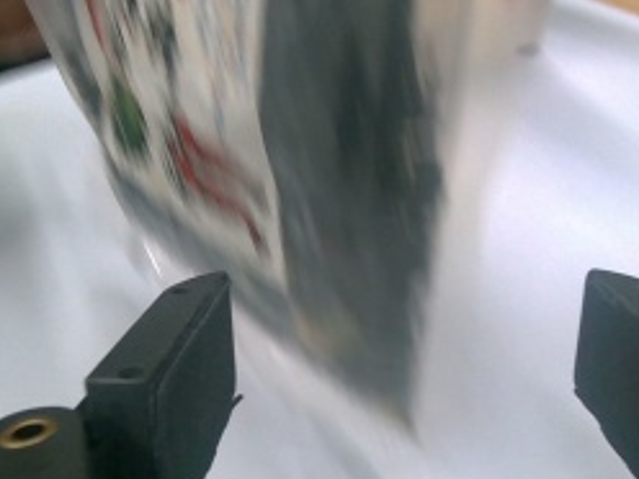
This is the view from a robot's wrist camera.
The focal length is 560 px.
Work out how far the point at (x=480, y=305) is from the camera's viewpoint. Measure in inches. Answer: about 9.5 inches
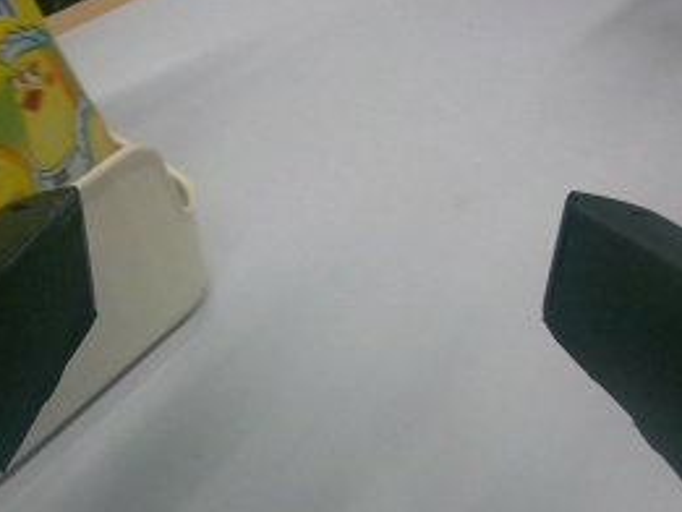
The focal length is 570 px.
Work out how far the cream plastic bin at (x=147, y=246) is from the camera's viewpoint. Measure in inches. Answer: about 7.5 inches
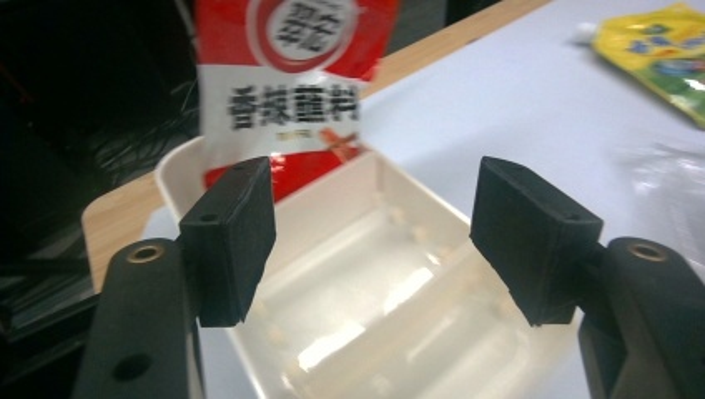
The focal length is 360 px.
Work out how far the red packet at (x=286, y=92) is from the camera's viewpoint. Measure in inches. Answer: about 9.4 inches
